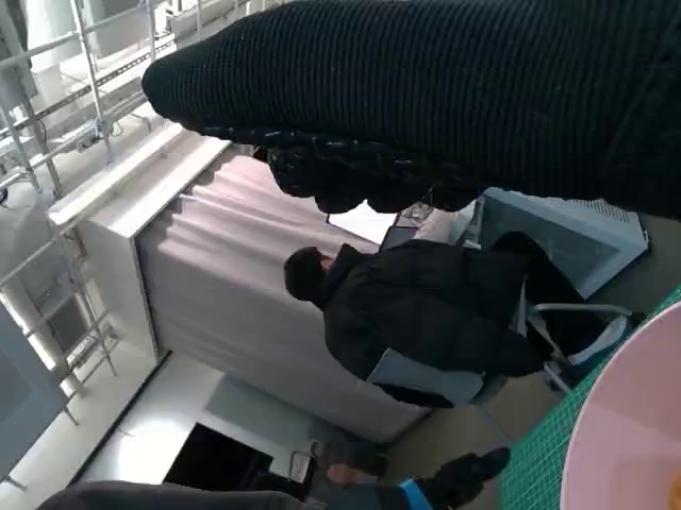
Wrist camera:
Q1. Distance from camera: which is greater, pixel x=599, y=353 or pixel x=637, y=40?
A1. Pixel x=599, y=353

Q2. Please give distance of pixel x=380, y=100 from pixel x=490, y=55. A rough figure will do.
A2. 2 cm

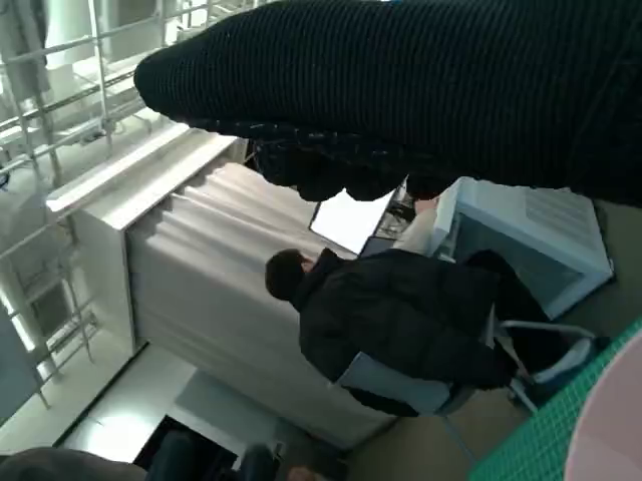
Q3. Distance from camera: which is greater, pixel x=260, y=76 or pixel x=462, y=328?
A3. Pixel x=462, y=328

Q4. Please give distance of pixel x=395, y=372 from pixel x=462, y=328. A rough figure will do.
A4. 22 cm

